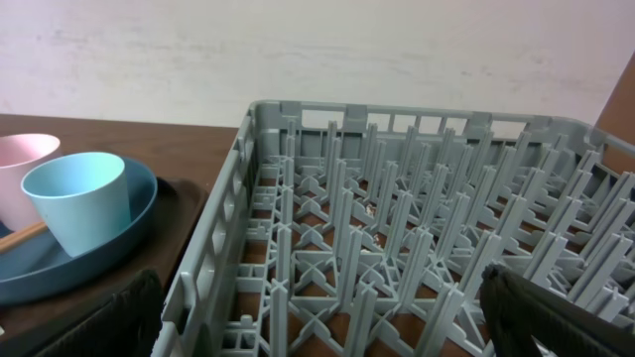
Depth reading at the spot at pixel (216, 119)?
0.604 metres or so.

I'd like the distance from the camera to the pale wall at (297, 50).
The pale wall at (297, 50) sits about 0.542 metres away.

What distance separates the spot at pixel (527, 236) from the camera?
The camera is 0.317 metres from the spot at pixel (527, 236).

